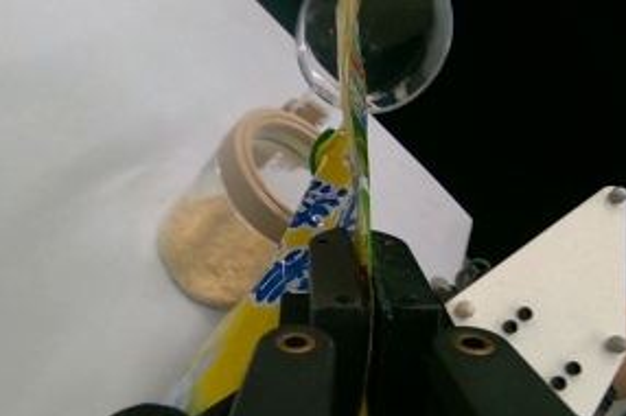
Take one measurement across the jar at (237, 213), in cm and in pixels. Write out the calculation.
Physical size ≈ 12.9 cm
Opposite edges: (182, 288), (318, 106)
Size in pixels = √((318 - 182)² + (288 - 106)²) = 227 px
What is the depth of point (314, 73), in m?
0.252
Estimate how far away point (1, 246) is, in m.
0.229
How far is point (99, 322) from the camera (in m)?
0.241
